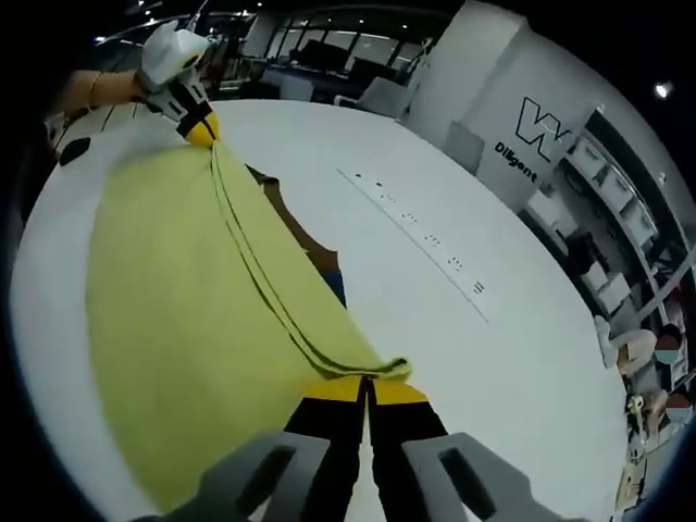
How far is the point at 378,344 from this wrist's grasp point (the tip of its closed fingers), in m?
0.035

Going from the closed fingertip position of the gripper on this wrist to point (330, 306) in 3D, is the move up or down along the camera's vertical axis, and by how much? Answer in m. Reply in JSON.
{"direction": "up", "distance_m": 0.034}

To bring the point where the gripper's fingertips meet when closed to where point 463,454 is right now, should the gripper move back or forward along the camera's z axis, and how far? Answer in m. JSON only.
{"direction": "back", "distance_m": 0.081}

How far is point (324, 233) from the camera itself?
21.4cm

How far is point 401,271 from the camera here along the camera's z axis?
0.728 ft

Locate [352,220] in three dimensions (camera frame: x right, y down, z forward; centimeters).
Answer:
(-0.9, -5.7, 24.4)

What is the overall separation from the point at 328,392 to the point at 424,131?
241.2 cm

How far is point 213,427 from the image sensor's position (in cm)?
7.8

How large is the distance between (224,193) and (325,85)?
2.020 m

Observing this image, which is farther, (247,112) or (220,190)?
(247,112)

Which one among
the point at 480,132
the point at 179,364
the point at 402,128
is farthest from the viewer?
the point at 480,132

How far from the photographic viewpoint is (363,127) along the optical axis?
548 mm

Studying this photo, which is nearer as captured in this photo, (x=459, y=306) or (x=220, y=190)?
(x=220, y=190)

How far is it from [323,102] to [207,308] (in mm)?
2152

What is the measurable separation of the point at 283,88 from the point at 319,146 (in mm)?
2086

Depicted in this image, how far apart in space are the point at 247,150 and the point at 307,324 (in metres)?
0.276

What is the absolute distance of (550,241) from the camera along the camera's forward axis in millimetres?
1447

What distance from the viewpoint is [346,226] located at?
0.762 feet

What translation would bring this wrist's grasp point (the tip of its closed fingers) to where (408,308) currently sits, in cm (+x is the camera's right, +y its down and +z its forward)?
(3.0, -2.5, 6.8)

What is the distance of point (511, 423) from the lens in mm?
151

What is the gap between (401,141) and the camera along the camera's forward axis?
0.591m

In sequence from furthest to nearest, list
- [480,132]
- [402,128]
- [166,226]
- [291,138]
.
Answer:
[480,132], [402,128], [291,138], [166,226]

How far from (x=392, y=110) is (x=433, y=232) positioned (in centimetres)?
201.7

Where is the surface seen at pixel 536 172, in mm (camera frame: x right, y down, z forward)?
(1712, -982, 1595)

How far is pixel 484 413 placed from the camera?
0.496 feet

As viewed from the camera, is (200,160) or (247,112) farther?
(247,112)

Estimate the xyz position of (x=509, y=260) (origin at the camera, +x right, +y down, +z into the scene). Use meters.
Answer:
(0.275, -0.023, 0.363)
